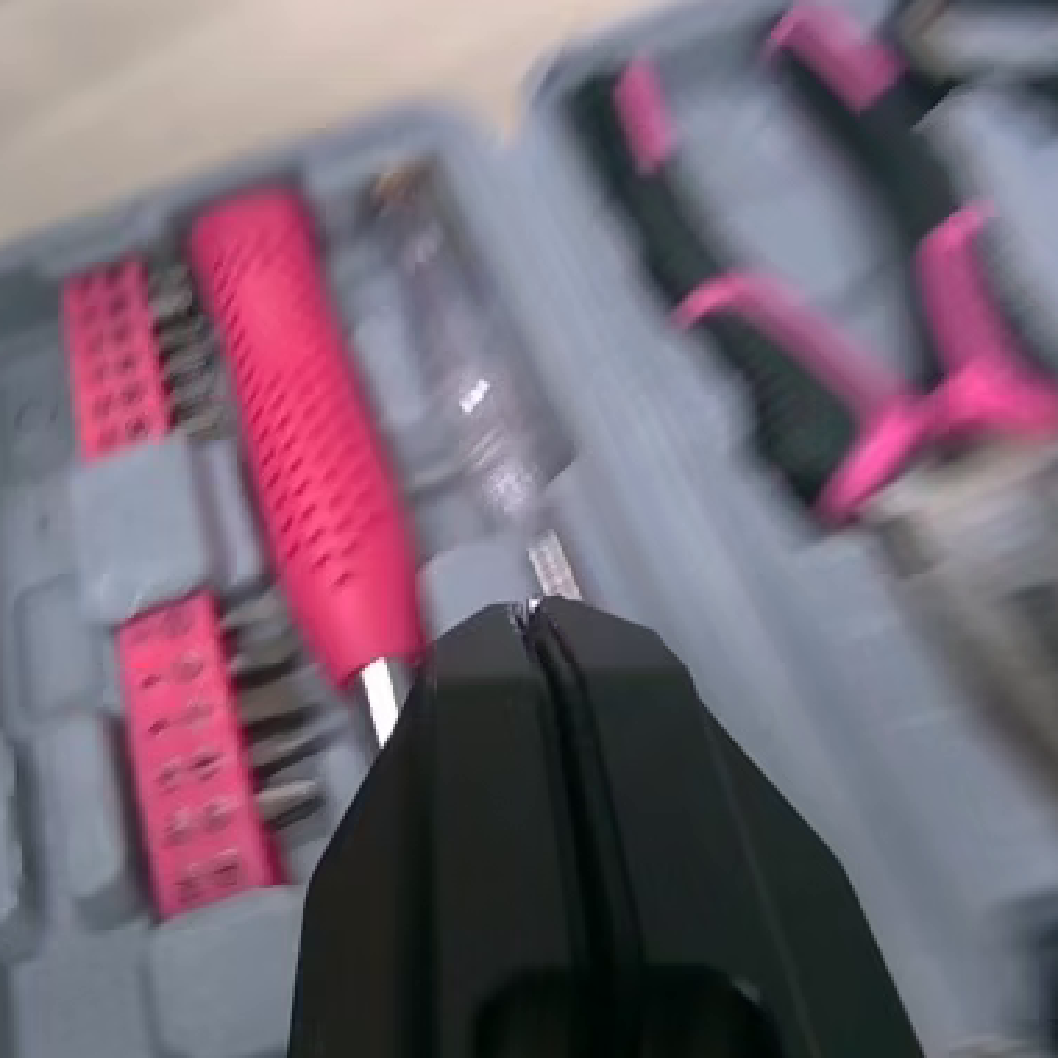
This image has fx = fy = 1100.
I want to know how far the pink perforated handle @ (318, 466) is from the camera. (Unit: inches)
7 inches.
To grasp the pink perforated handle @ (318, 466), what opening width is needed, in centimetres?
2 centimetres.
